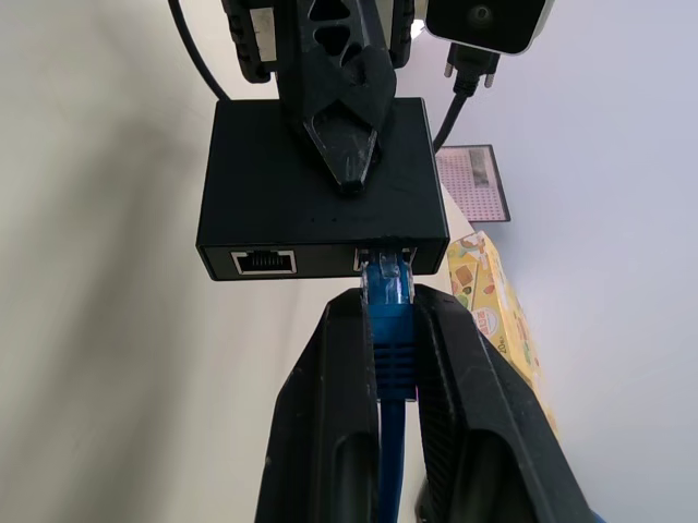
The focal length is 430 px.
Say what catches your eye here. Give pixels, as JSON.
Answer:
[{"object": "cable", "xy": [390, 348]}]

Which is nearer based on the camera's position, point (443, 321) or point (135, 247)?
point (443, 321)

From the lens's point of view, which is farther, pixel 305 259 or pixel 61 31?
pixel 61 31

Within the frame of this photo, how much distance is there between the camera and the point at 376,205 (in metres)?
0.103

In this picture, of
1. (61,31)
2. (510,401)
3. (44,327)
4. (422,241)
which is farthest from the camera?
(61,31)

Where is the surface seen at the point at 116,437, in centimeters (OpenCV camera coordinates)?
(-9.1, 7.1, 17.1)

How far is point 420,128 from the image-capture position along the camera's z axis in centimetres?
11.3

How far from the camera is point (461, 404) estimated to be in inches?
2.41

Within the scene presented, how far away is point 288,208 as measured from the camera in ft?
0.339

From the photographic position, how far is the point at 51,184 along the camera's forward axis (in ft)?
0.623

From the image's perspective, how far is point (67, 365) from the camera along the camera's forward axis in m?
0.168

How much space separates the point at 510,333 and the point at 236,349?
0.359m

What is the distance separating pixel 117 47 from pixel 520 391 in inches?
11.19

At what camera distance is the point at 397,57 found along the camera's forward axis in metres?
0.152

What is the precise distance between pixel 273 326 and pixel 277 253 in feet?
0.568

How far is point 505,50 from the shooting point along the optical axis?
0.509 ft

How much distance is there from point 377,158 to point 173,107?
21.2cm

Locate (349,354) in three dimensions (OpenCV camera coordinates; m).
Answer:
(0.001, 0.015, 0.069)
